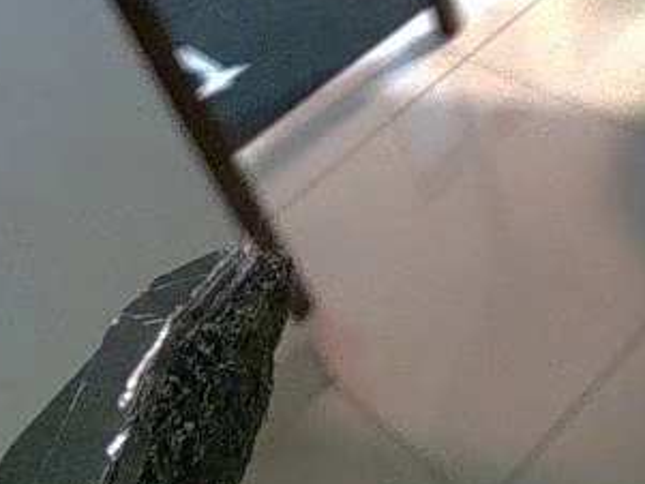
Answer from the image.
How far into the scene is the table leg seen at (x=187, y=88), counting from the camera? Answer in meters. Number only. 0.931
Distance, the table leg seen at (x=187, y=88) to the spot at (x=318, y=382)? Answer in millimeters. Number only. 379
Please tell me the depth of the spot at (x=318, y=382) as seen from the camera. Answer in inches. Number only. 41.7
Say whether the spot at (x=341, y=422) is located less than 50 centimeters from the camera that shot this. No
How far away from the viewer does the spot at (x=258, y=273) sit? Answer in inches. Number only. 4.1
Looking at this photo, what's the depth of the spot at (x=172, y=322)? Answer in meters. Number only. 0.089
